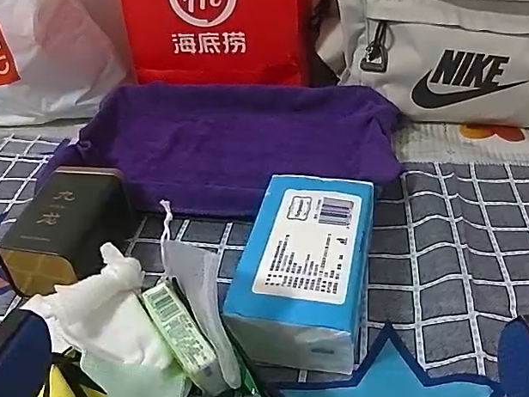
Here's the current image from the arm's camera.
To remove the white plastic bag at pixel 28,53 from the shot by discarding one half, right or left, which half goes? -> left
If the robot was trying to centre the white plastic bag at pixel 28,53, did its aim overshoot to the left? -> no
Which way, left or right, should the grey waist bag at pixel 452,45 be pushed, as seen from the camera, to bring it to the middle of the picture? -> left
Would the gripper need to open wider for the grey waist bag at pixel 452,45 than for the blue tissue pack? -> yes
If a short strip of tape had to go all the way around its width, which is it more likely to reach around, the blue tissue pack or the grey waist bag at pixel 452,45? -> the blue tissue pack
